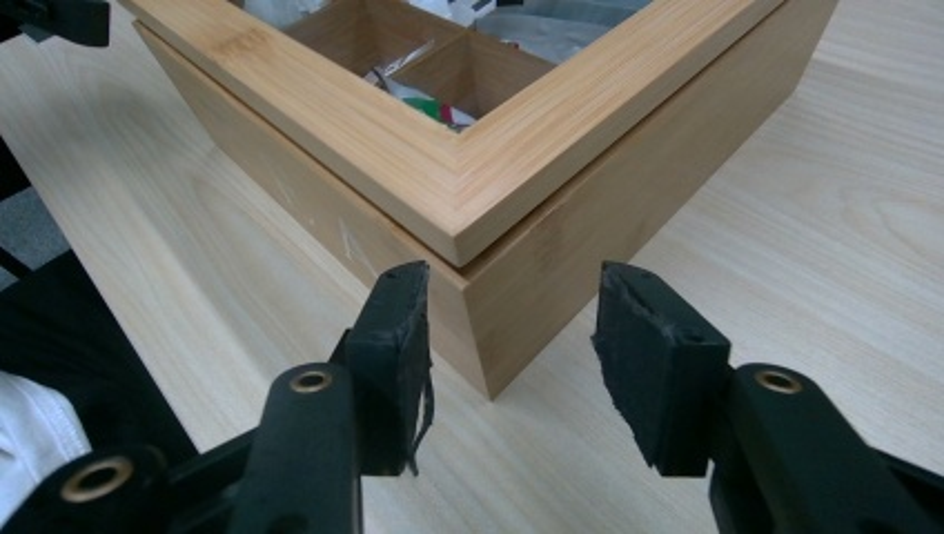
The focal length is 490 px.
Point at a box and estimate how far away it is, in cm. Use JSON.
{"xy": [533, 194], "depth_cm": 11.1}
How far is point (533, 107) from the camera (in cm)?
12.2
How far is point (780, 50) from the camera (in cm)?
19.4
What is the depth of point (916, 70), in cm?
25.0
